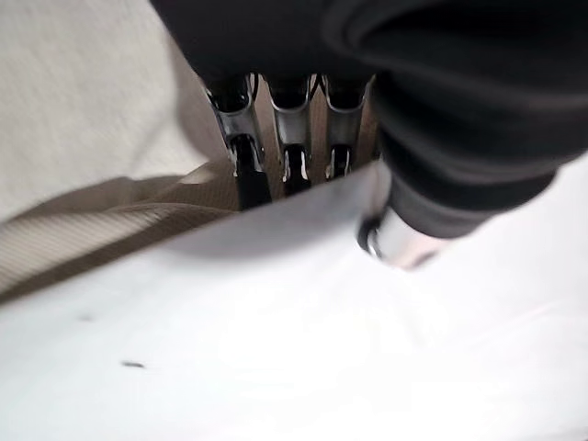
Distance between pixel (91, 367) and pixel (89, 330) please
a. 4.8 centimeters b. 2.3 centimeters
b.
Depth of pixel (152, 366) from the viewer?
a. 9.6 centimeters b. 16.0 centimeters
b.
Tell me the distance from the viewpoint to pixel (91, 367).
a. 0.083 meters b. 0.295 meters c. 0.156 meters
c.
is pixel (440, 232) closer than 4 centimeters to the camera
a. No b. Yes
a.
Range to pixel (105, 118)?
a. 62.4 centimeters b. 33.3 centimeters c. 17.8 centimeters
c.
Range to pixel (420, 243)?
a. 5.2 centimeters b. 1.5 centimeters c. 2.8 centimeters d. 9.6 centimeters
d.
